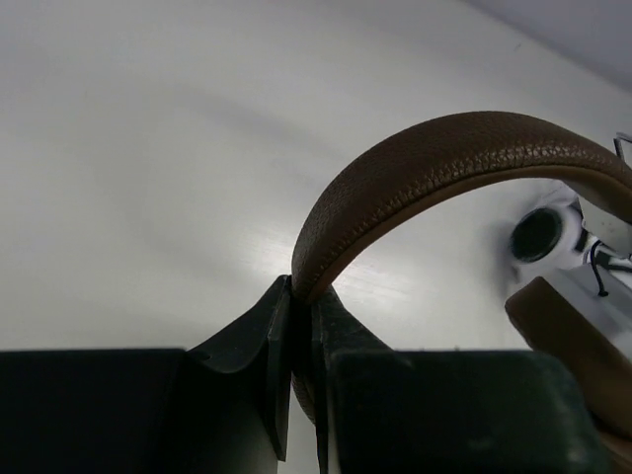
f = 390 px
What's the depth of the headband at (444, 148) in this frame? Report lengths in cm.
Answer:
About 10.2 cm.
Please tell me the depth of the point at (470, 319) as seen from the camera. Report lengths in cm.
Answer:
About 40.8 cm.
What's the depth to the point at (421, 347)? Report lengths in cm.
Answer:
About 38.1 cm.
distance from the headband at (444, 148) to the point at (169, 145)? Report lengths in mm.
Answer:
About 303 mm.
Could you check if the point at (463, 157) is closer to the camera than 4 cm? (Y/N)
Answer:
N.
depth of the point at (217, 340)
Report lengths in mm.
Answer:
About 86 mm.
